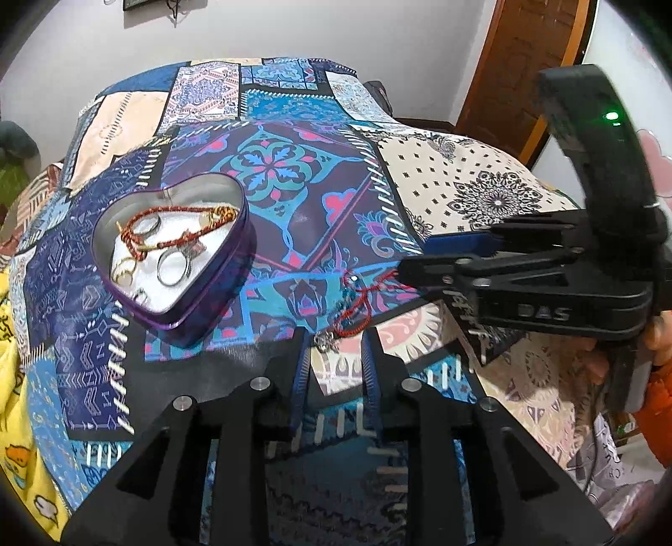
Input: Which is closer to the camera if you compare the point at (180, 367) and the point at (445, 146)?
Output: The point at (180, 367)
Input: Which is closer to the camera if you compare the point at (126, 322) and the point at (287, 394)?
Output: The point at (287, 394)
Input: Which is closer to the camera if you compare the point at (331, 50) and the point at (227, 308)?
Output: The point at (227, 308)
